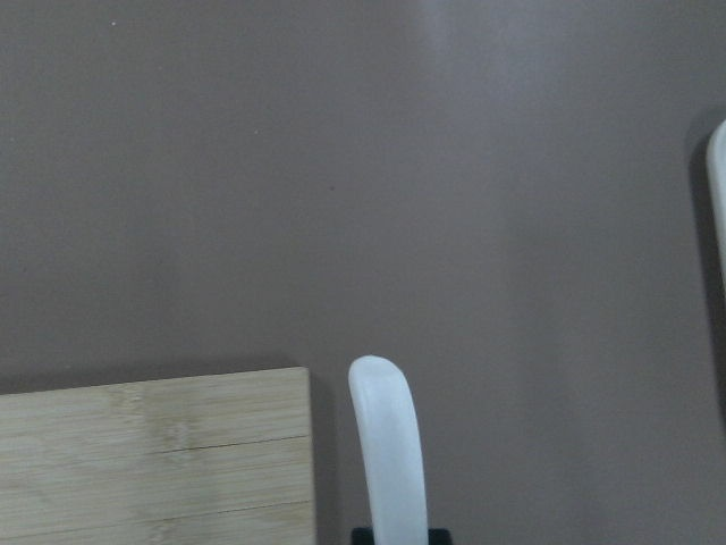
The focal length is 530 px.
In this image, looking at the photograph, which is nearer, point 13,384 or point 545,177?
point 13,384

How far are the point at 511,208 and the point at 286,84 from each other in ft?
0.49

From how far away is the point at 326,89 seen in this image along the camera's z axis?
1.019ft

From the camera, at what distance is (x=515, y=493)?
288mm

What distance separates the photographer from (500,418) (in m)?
0.29

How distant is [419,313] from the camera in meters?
0.30

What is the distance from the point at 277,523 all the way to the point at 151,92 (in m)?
0.24

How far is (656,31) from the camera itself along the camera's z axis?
0.35 meters

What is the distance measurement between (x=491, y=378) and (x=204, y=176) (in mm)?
196

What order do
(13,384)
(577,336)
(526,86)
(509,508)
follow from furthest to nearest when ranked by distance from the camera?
(526,86)
(577,336)
(509,508)
(13,384)

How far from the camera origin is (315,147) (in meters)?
0.30

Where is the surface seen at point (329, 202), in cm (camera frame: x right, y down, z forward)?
(-1.9, -4.1, 30.0)

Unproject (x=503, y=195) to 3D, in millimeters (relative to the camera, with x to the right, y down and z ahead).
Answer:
(83, -48, 315)

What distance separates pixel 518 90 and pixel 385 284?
150 millimetres

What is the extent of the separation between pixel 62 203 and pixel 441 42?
0.781ft

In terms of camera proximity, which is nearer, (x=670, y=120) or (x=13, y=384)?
(x=13, y=384)

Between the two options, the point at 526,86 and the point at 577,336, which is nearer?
the point at 577,336

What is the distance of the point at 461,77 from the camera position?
0.32 metres

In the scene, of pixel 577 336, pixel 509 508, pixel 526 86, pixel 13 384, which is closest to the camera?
pixel 13 384

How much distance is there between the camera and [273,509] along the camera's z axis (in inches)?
10.03

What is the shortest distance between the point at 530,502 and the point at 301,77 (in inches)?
10.74

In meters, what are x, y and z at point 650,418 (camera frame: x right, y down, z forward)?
(0.167, 0.083, 0.306)

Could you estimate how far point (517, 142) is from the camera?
322 mm
